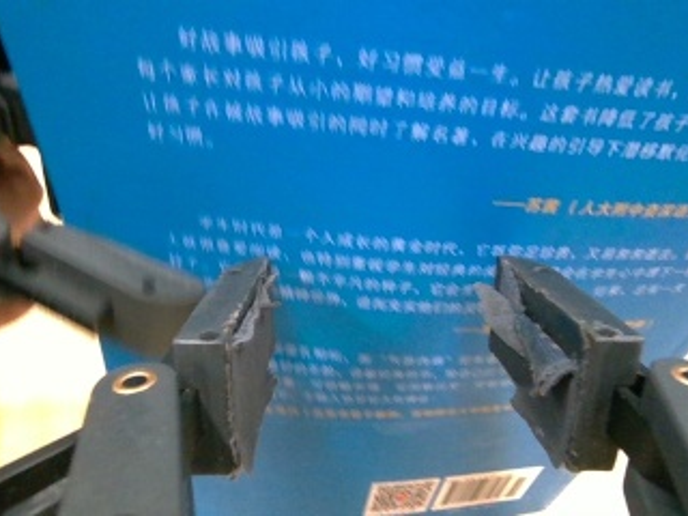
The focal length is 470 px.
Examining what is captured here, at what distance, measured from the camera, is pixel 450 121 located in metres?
0.091

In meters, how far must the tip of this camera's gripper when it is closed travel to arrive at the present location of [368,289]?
0.003

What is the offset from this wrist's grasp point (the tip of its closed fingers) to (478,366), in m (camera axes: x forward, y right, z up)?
(0.017, 0.029, -0.024)

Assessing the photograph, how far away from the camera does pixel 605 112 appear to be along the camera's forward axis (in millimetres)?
92

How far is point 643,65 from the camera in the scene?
87 millimetres

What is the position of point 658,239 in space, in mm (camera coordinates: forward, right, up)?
(111, 75, 4)

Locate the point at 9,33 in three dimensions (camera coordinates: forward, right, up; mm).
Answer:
(79, -57, 39)

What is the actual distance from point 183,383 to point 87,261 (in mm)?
46

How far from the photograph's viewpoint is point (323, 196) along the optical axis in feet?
0.326

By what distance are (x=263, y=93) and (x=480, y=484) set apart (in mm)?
160

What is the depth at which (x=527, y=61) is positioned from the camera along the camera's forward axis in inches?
3.35

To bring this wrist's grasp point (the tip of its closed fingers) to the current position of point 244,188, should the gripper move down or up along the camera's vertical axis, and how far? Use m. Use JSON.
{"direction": "up", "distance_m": 0.021}

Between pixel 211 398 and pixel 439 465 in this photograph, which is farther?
pixel 439 465

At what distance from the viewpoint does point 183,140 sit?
91 mm

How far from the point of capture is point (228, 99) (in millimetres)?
87

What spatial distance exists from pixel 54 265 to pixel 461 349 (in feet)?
0.332

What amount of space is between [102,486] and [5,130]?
13.3 cm

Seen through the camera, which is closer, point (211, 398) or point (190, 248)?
point (211, 398)

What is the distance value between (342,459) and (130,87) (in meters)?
0.129

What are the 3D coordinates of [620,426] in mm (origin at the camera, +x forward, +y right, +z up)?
(67, 40, -24)

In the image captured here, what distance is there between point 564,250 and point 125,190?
0.298 feet

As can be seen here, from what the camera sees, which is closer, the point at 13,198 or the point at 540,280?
the point at 540,280

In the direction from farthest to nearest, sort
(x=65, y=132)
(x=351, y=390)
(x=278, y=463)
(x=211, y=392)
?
(x=278, y=463) → (x=351, y=390) → (x=65, y=132) → (x=211, y=392)

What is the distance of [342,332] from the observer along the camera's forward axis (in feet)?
0.401

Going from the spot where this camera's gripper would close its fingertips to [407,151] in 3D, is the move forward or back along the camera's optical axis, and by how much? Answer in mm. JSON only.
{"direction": "back", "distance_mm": 18}

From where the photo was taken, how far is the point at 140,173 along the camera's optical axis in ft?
0.307

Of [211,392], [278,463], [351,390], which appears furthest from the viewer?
[278,463]
